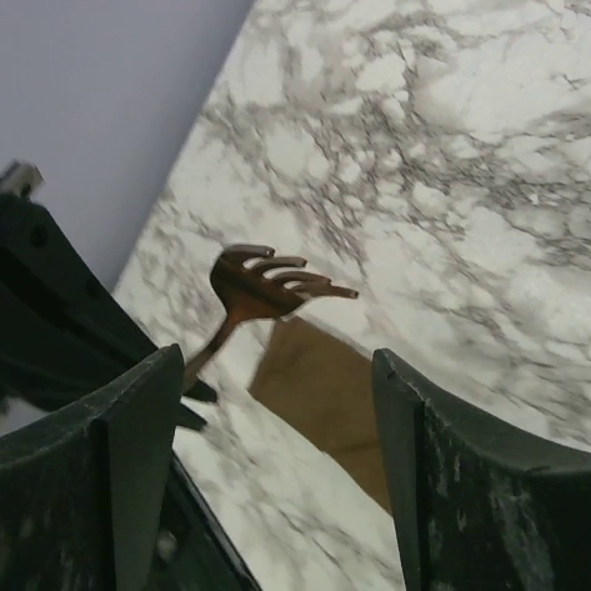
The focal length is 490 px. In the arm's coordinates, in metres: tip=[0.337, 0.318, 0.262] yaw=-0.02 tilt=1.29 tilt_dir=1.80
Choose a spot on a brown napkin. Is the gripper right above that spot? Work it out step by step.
Brown napkin: at (312, 379)
Going straight down, the gripper lands at: (525, 413)
Offset right in the image ≈ -0.159 m
Offset up in the image ≈ 0.039 m
Image right, in the arm's axes = (cos(yaw), sin(yaw)) = (cos(-0.02), sin(-0.02)) = (1.000, -0.020)
Image up, in the arm's axes = (-sin(yaw), cos(yaw)) = (0.020, 1.000)
Move = offset right × image right + offset up × image up = -0.159 × (1.000, -0.020) + 0.039 × (0.020, 1.000) = (-0.158, 0.042) m
Target = tip + move = (0.337, 0.318) + (-0.158, 0.042) = (0.179, 0.360) m
Distance to move = √((-0.158)² + 0.042²) = 0.163 m
Lined up (within 0.02 m)? 0.163 ≥ 0.02, so no
